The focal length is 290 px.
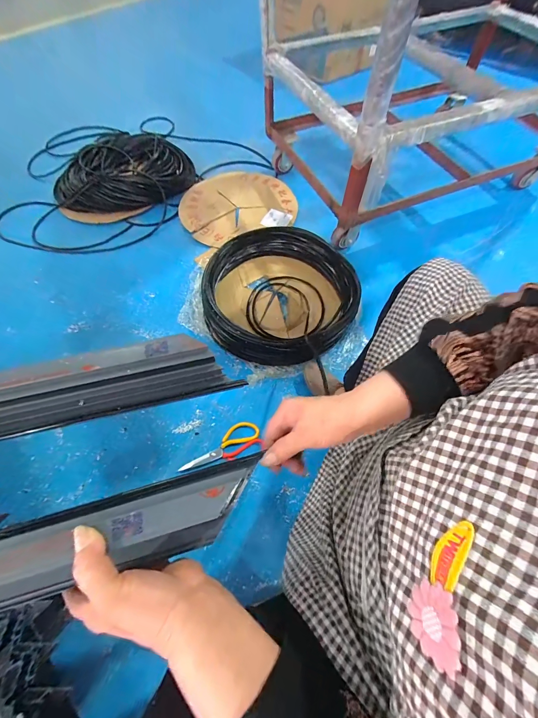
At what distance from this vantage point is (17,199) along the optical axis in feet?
3.977

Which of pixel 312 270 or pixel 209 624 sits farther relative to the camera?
pixel 312 270

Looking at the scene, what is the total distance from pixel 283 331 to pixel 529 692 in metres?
0.828

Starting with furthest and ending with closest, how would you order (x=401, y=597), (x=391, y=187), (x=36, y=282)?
(x=391, y=187)
(x=36, y=282)
(x=401, y=597)

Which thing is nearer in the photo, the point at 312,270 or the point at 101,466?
the point at 101,466

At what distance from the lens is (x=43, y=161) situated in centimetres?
133.5

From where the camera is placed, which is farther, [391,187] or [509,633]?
[391,187]

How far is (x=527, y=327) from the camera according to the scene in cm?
25.0

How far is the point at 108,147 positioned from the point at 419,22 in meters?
1.289

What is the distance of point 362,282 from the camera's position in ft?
3.330

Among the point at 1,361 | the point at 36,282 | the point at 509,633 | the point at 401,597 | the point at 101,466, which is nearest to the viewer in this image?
the point at 509,633

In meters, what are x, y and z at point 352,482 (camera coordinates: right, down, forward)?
(0.113, 0.168, 0.396)

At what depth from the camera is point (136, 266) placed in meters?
1.059

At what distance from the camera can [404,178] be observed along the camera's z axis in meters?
1.146

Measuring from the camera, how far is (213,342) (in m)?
0.898

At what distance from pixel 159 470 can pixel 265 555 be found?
322mm

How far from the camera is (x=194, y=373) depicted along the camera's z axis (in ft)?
1.143

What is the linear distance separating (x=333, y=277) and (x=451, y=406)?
0.770 meters

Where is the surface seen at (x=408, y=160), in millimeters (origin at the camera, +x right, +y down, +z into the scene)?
(534, -756, 1110)

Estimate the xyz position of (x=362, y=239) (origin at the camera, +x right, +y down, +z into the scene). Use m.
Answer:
(0.336, -0.433, 1.050)

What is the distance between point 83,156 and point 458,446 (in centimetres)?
165.5

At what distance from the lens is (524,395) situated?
7.36 inches

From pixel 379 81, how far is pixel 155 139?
1054 mm
